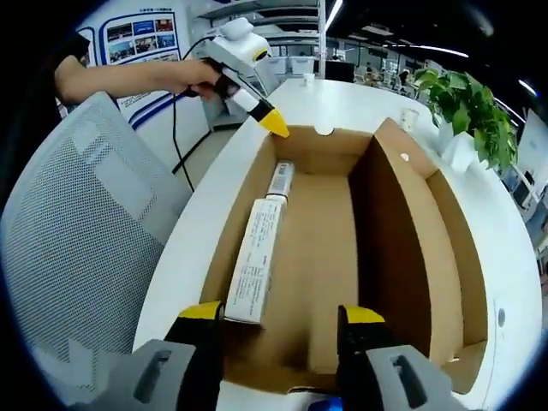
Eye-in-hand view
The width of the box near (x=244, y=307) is 2.8 centimetres.
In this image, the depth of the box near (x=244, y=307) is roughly 11.8 centimetres.
